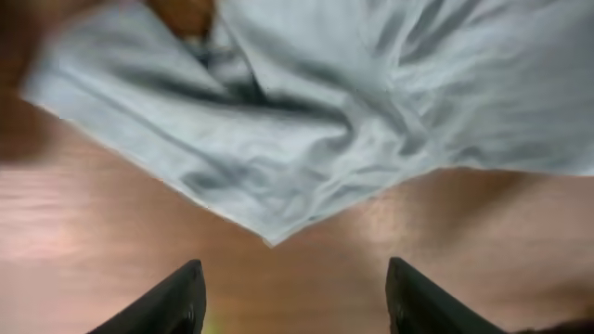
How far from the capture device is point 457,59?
0.163m

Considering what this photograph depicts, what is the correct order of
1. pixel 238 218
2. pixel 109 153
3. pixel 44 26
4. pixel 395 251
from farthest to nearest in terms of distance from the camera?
1. pixel 395 251
2. pixel 238 218
3. pixel 109 153
4. pixel 44 26

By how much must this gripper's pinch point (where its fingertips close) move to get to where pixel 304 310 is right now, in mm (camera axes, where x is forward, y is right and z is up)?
(150, 6, -83)

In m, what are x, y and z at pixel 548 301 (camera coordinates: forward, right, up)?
(0.300, 0.252, -0.135)

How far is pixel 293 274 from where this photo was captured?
223 mm

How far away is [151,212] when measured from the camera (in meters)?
0.179

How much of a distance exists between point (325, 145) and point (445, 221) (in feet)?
0.382

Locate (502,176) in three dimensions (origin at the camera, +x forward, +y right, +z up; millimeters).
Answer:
(209, 143, -6)

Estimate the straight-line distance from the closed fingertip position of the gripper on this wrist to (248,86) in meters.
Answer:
0.098

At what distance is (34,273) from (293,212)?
0.547ft

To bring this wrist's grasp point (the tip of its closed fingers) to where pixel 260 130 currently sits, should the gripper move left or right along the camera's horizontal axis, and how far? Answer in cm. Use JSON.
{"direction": "left", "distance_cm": 2.0}

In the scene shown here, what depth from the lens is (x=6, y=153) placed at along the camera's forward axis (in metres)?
0.150

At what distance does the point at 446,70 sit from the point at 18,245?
266mm

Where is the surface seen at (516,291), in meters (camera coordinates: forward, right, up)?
(0.282, 0.206, -0.117)

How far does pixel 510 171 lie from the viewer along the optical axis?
208 mm

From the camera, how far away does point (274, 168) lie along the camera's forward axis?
17.8 centimetres

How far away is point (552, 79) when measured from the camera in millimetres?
178

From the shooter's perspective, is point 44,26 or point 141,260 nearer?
point 44,26

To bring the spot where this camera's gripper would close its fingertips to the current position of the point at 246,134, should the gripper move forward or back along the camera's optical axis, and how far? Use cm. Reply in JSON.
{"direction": "forward", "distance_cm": 7.0}

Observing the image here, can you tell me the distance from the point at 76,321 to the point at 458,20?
12.13 inches

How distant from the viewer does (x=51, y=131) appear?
148 millimetres

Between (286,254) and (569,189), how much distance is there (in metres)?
0.219

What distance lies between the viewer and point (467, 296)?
0.896 ft

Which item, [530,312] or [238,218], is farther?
[530,312]

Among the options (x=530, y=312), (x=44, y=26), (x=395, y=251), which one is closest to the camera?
(x=44, y=26)

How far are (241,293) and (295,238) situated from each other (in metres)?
0.063

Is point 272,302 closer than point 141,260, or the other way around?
point 141,260
